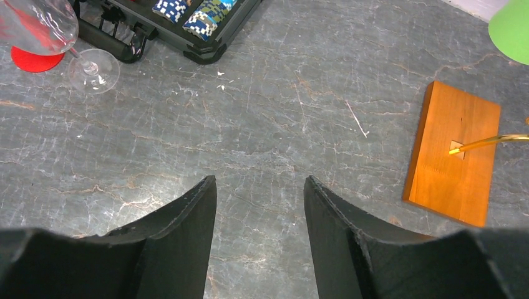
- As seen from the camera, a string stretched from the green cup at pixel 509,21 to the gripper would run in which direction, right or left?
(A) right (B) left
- B
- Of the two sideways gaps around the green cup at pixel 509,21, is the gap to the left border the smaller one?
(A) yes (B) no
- B
